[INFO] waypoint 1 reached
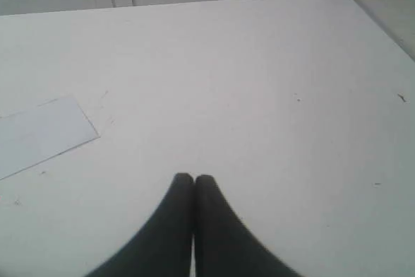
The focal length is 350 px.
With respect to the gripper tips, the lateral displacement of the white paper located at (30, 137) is 18.9 centimetres to the left.
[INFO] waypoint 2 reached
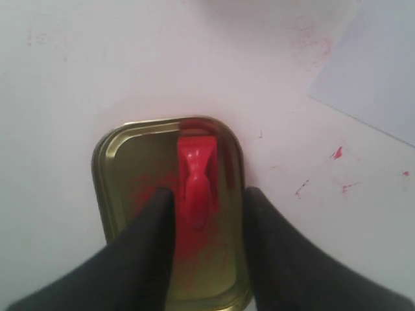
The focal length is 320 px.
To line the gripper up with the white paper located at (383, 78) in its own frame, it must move 4.1 centimetres up.
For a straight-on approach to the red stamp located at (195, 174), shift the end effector 0.5 centimetres to the left and 0.3 centimetres up.
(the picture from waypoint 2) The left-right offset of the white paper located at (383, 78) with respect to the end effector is 10.4 centimetres to the right.
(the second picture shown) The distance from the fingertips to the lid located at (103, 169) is 9.3 centimetres.
